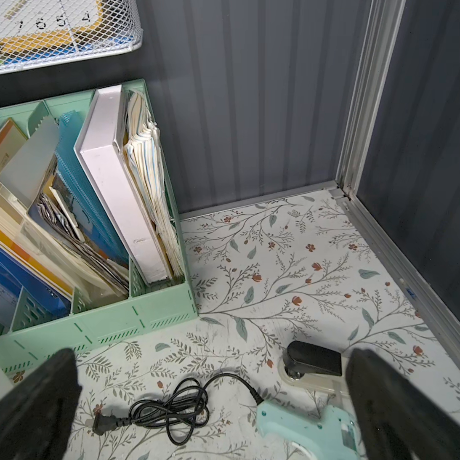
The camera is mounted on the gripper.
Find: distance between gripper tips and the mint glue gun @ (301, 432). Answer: 31.4 centimetres.
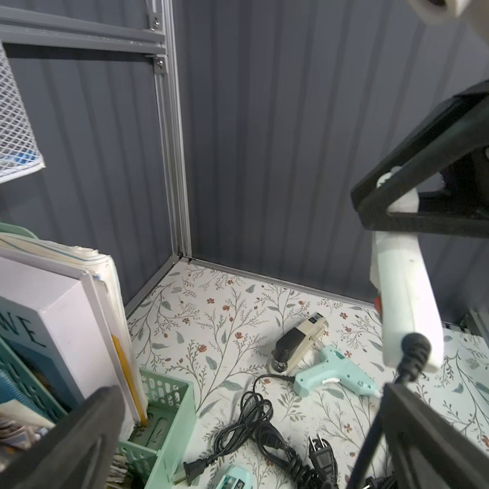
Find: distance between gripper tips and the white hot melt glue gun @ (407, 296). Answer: 8.8 centimetres.
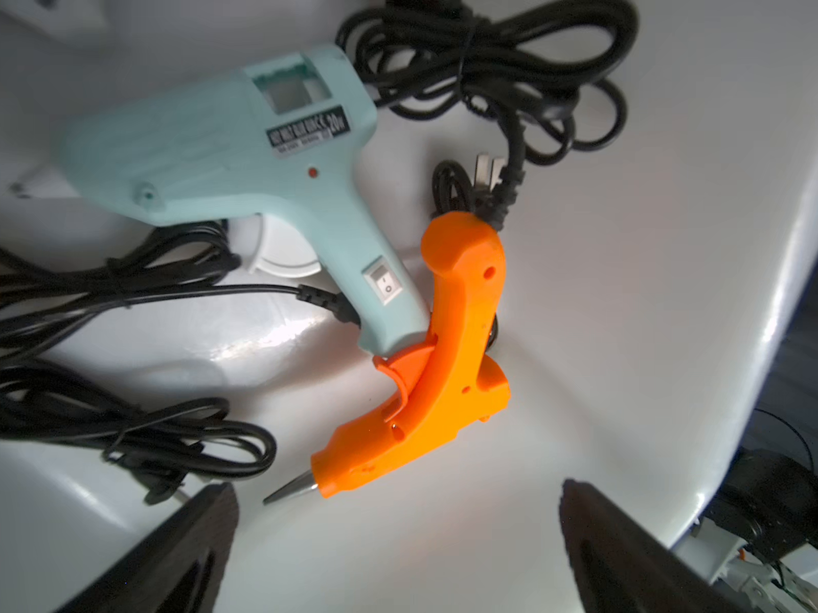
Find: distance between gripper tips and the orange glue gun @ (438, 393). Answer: 5.6 centimetres.
